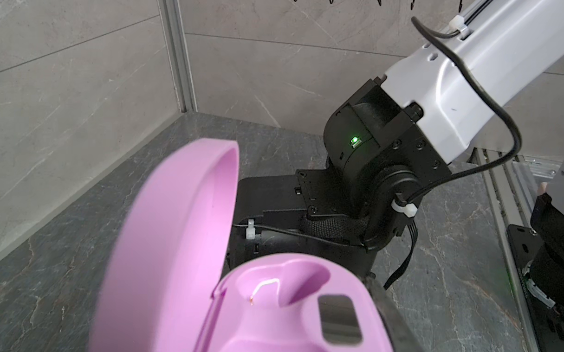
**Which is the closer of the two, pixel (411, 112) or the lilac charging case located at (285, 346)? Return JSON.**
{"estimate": "lilac charging case located at (285, 346)"}

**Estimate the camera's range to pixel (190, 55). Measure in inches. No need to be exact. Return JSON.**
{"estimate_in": 31}

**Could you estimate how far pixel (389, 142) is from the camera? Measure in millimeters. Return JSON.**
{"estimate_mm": 188}

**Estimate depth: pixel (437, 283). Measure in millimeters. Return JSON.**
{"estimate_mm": 444}

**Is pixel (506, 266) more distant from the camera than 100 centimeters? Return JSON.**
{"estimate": false}

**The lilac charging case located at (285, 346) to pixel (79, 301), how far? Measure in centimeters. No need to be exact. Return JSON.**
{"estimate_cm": 48}

